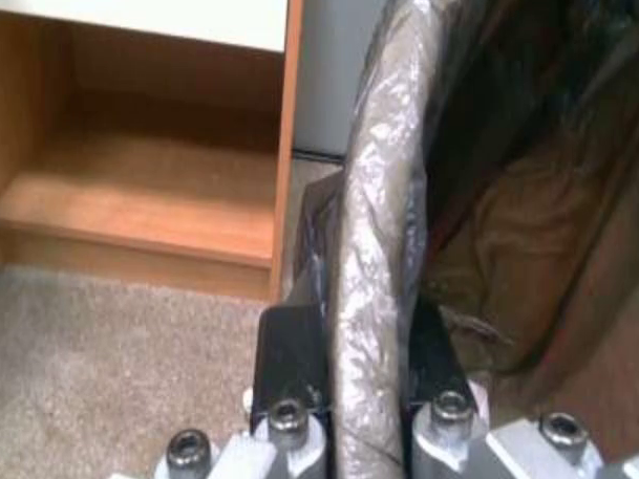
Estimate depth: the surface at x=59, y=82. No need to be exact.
Approx. 77 cm
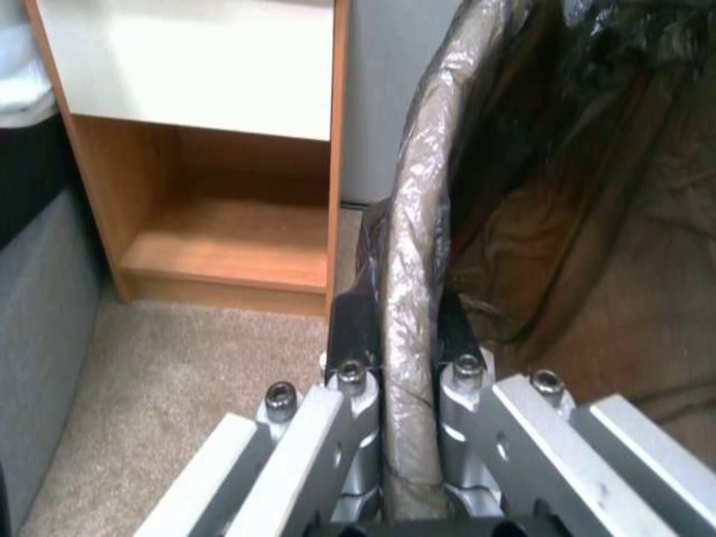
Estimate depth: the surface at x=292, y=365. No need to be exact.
Approx. 62 cm
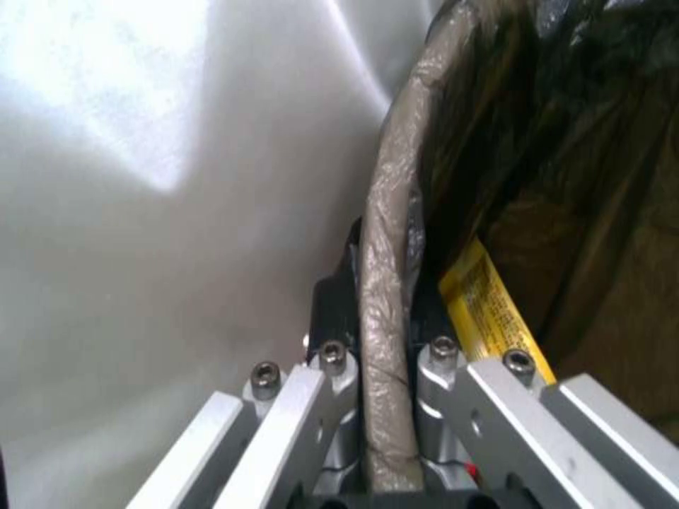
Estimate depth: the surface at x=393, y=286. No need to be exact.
Approx. 10 cm
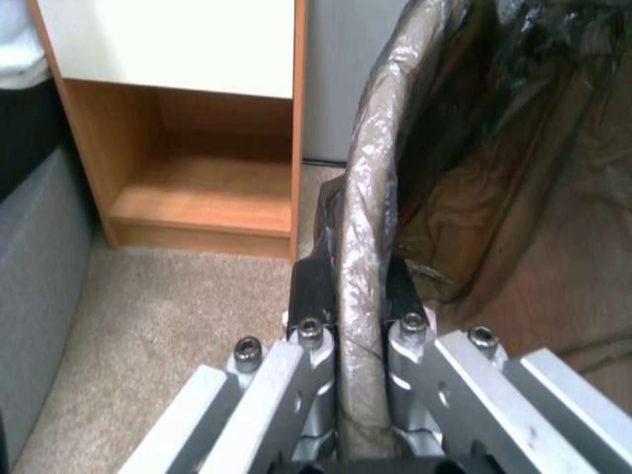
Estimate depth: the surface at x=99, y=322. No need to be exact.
Approx. 56 cm
